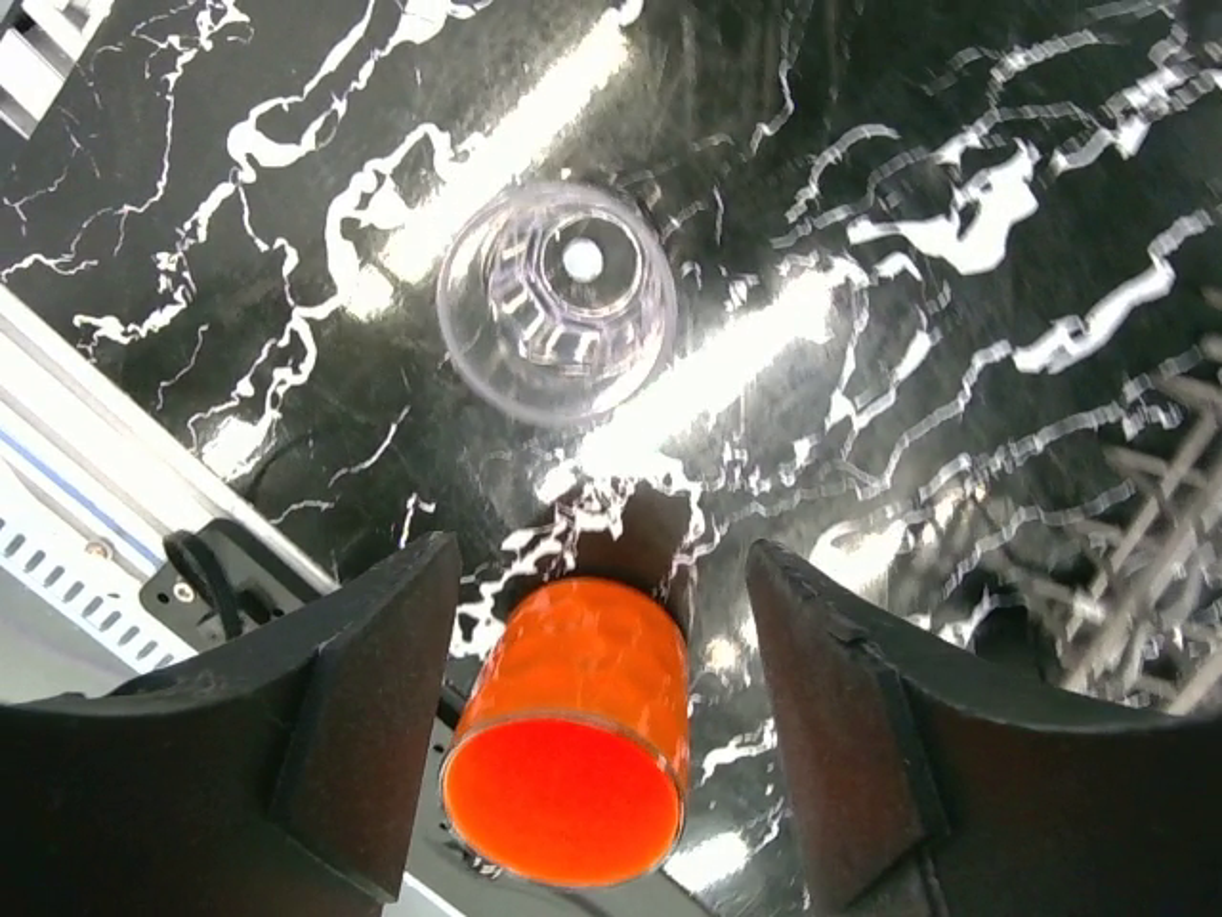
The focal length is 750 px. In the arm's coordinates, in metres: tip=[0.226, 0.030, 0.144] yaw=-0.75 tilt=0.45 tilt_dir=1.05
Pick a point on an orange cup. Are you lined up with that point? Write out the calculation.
Orange cup: pixel (566, 763)
Going straight down, the gripper lands at: (649, 363)
Gap right in the picture: about -0.019 m
Gap up in the picture: about -0.115 m
Picture right, in the arm's axes = (cos(yaw), sin(yaw)) = (cos(-0.75), sin(-0.75)) = (0.732, -0.682)
Picture up, in the arm's axes = (-sin(yaw), cos(yaw)) = (0.682, 0.732)
Move = gap right * picture right + gap up * picture up = -0.019 * (0.732, -0.682) + (-0.115) * (0.682, 0.732) = (-0.092, -0.071) m
Target = tip + move = (0.226, 0.030) + (-0.092, -0.071) = (0.134, -0.041) m
Length of the move = sqrt((-0.092)^2 + (-0.071)^2) = 0.116 m
Lined up (within 0.02 m)? 0.116 >= 0.02, so no
